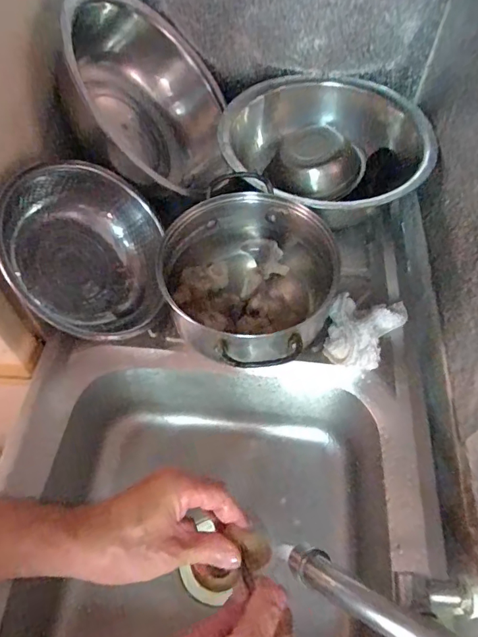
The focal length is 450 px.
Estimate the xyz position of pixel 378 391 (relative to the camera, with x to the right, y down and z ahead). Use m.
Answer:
(0.184, 0.097, 0.595)

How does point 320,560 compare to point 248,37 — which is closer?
point 320,560

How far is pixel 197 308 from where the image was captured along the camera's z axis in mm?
607

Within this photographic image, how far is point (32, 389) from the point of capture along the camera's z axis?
592mm

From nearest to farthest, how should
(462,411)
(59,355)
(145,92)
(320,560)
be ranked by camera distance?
(320,560)
(462,411)
(59,355)
(145,92)

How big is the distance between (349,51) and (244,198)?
383 millimetres

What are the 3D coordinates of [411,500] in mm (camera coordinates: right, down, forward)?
(194, 205, 509)

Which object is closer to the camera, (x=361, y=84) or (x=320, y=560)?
(x=320, y=560)

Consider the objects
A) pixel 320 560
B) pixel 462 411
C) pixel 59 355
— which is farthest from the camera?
pixel 59 355

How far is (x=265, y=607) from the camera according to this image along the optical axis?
0.306 meters

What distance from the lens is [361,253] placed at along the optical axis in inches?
27.91

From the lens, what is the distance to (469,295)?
54.9 cm

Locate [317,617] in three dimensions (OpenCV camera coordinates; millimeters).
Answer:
(101, 389, 587)

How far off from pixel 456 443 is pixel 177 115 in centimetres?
66.2

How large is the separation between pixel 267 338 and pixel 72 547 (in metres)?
0.278

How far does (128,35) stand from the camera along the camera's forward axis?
2.213ft

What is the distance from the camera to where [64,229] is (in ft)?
2.057

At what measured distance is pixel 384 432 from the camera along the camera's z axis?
0.570 meters

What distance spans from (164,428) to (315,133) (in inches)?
21.23

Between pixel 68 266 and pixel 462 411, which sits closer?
pixel 462 411

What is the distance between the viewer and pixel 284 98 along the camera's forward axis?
2.640 feet

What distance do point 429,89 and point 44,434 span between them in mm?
865

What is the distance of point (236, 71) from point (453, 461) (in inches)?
28.84
